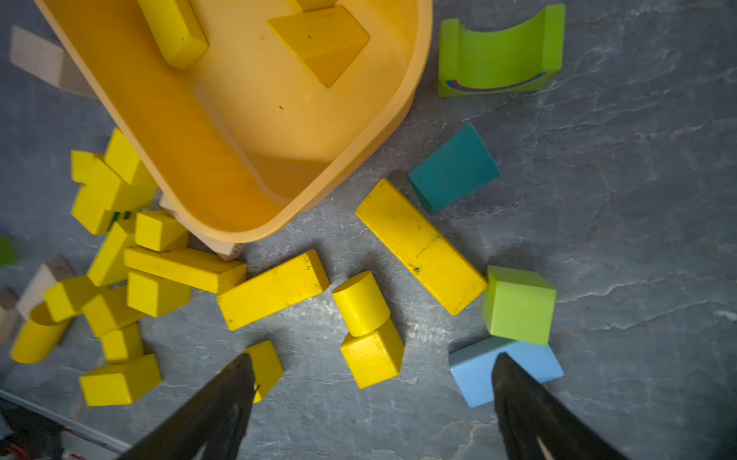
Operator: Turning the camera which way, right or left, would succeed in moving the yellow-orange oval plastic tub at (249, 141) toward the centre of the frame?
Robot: Left
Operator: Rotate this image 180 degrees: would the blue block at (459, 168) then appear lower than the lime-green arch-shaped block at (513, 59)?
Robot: No
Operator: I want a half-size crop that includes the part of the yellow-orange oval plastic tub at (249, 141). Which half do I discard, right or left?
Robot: Right
